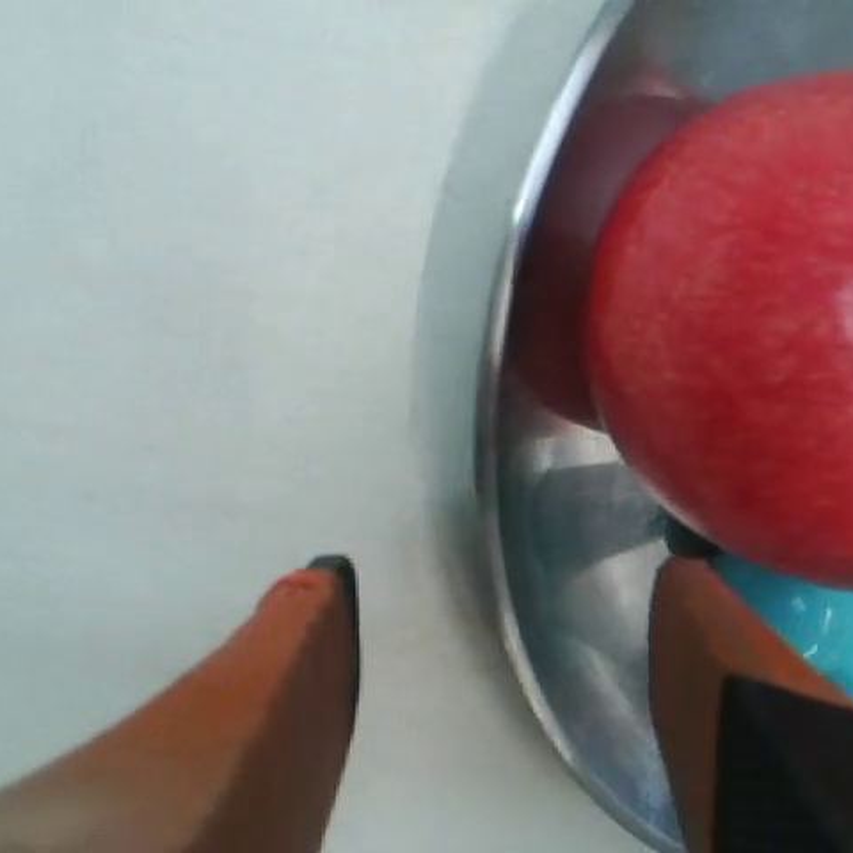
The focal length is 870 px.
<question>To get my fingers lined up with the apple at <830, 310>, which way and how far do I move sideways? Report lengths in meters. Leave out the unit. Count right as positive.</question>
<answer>0.038</answer>
